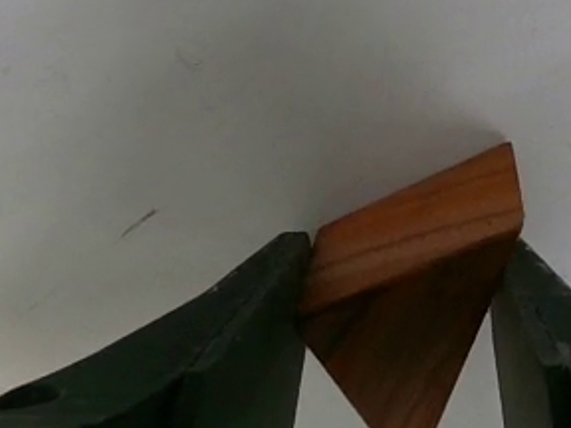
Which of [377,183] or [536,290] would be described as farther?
[377,183]

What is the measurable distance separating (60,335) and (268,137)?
69 millimetres

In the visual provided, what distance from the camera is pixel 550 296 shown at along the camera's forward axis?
103 millimetres

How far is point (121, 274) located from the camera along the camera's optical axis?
169mm

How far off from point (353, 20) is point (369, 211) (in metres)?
0.036

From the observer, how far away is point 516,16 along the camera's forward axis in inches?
4.94

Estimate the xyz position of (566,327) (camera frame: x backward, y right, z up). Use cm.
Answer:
(-9.2, 3.4, -1.4)

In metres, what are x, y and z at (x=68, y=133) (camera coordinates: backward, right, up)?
(-0.154, -0.040, 0.015)

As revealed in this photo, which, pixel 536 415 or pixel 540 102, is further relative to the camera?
pixel 540 102

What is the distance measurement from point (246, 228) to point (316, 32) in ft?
0.142

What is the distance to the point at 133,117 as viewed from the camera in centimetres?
14.9

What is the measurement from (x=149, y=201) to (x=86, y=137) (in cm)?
1.7

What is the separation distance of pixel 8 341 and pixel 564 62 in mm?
132

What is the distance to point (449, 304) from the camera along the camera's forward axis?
0.126 metres

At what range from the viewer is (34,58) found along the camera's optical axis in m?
0.147

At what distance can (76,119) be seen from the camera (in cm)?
15.2

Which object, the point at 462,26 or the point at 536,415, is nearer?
the point at 536,415

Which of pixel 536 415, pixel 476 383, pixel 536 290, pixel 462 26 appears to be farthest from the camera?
pixel 476 383

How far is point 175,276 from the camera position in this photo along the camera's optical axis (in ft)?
0.547

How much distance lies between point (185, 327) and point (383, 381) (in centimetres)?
4.9

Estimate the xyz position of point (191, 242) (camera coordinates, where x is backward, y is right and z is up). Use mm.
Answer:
(-162, -18, -6)

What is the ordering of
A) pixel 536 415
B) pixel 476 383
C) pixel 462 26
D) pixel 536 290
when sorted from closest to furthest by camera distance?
pixel 536 415
pixel 536 290
pixel 462 26
pixel 476 383

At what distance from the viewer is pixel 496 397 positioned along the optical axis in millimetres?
170
